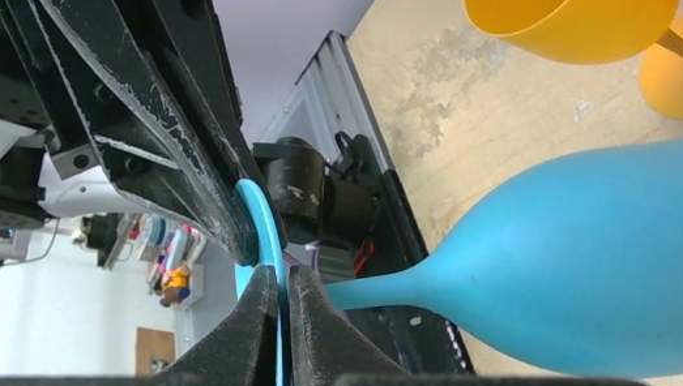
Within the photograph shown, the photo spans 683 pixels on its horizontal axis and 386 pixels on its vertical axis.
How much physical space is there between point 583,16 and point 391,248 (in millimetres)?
329

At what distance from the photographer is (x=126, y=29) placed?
16.9 centimetres

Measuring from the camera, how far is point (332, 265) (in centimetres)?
60.4

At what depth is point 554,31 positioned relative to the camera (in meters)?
0.272

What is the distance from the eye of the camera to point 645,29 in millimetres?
290

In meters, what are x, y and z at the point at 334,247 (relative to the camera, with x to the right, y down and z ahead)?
(-0.008, 0.056, 0.588)

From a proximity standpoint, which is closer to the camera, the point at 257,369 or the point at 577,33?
the point at 257,369

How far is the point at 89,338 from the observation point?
2767 millimetres

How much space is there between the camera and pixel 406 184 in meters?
0.579

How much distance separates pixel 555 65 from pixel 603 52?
17.2 cm

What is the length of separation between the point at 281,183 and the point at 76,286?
9.178 ft

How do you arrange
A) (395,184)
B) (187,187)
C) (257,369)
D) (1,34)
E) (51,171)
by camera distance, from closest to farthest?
1. (257,369)
2. (187,187)
3. (1,34)
4. (51,171)
5. (395,184)

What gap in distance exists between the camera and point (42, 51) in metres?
0.183

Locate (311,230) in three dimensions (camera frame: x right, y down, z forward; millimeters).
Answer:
(-29, 35, 524)

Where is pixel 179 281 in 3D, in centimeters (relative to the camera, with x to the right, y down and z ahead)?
(-26.9, 14.6, 91.4)

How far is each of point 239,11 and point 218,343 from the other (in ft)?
2.237

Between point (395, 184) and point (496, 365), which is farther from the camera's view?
point (395, 184)

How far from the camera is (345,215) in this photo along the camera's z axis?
0.562 metres

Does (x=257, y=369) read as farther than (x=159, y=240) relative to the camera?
No

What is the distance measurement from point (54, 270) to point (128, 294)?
409 millimetres

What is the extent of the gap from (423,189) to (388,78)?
6.20 inches

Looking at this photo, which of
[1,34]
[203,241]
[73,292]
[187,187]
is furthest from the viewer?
[73,292]

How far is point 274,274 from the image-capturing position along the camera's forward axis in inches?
5.20
